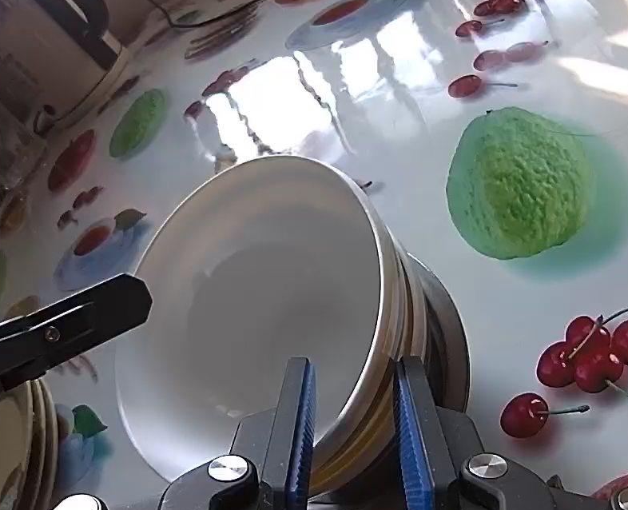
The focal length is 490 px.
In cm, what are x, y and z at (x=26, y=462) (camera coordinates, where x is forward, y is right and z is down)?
(25.5, -18.5, 13.2)

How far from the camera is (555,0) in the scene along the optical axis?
0.264m

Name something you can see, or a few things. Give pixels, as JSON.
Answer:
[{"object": "metal bowl", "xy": [439, 332]}]

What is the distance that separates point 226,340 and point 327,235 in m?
0.056

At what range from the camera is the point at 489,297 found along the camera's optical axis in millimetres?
203

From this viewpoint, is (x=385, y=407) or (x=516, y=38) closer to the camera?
(x=385, y=407)

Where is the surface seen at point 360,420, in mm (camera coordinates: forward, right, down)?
(122, 12, 43)

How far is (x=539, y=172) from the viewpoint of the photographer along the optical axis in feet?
0.712

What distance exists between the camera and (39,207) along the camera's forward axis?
504mm

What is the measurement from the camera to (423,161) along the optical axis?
10.10 inches

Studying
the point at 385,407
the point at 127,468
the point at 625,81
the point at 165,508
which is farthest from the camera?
the point at 127,468

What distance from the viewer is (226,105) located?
388 millimetres

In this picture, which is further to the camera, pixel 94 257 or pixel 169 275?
pixel 94 257

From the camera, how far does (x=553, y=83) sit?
0.235 meters

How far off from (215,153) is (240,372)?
0.752 ft

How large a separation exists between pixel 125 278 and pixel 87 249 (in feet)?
0.945

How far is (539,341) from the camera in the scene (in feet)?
0.595

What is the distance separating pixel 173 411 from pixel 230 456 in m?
0.092
